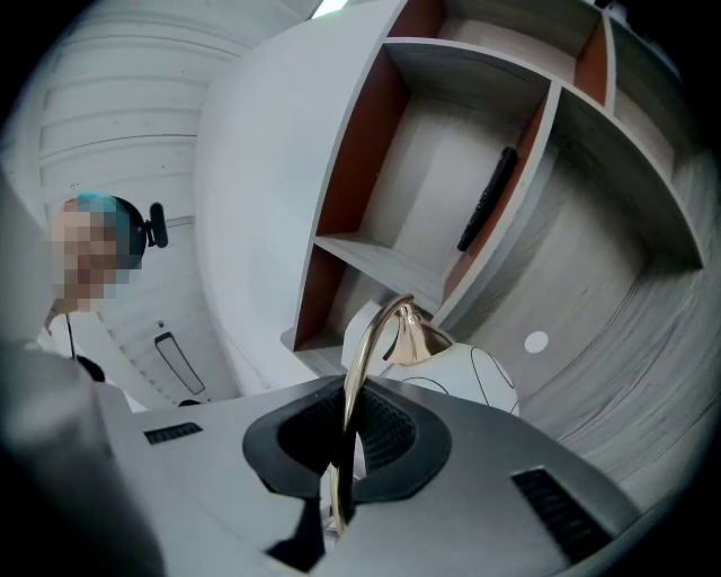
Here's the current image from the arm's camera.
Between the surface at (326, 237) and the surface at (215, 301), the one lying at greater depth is the surface at (215, 301).
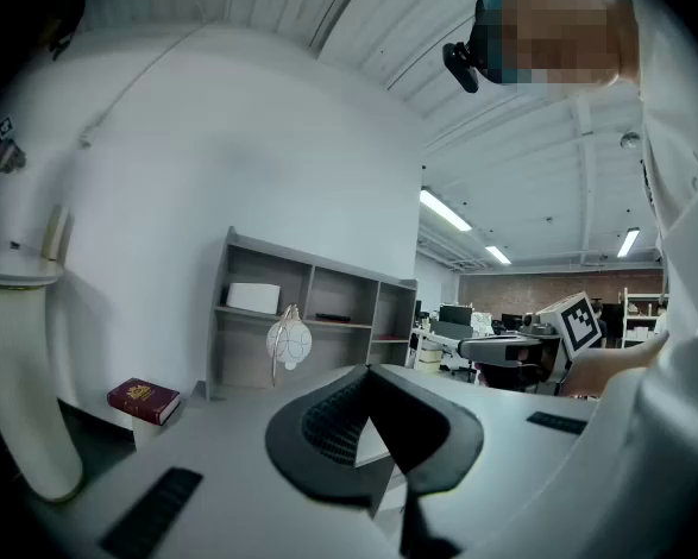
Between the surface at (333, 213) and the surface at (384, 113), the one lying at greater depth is the surface at (384, 113).
